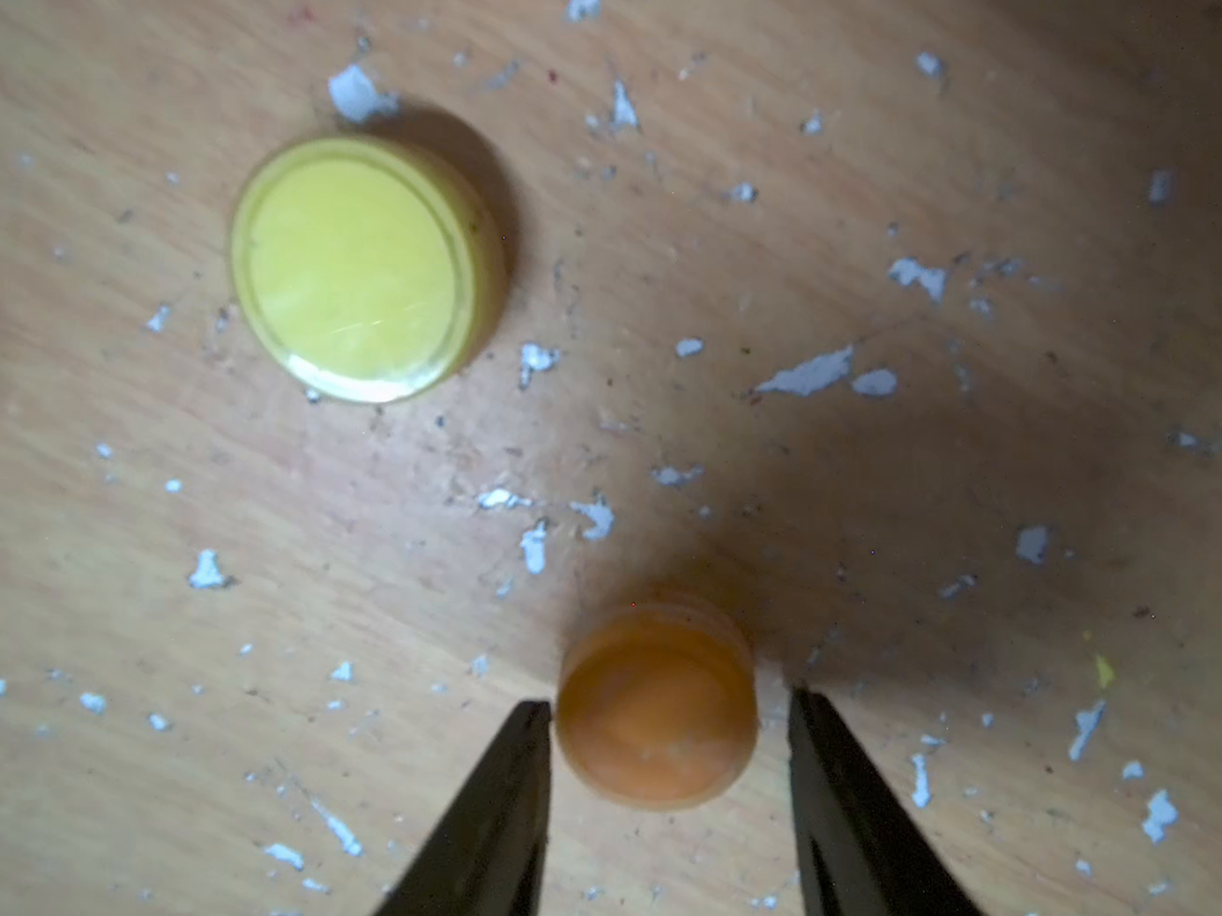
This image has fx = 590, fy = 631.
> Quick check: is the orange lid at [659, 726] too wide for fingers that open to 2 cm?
yes
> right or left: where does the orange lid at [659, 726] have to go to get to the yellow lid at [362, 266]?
left
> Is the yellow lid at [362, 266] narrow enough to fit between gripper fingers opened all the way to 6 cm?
yes
